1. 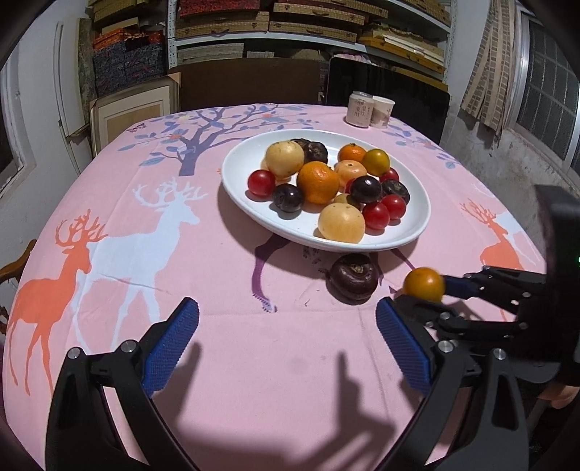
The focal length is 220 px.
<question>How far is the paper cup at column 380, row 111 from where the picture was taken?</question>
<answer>Approx. 0.483 m</answer>
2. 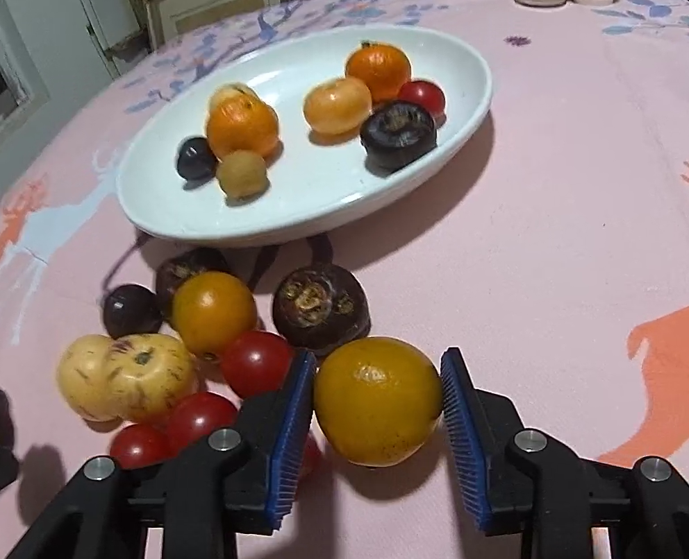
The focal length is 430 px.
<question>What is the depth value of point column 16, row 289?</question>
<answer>Approx. 0.273 m</answer>
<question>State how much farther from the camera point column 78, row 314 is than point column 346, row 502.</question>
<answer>Approx. 0.102 m</answer>
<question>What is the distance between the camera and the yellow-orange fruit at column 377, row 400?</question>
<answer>Approx. 0.112 m</answer>
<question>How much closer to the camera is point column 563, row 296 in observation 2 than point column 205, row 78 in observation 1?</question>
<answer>0.809 m</answer>
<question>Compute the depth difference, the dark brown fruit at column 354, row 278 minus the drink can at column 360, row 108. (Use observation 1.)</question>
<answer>Approx. -0.296 m</answer>
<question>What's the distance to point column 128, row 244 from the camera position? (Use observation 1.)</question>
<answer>Approx. 0.188 m</answer>
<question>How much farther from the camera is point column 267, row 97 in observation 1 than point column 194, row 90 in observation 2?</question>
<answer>0.796 m</answer>
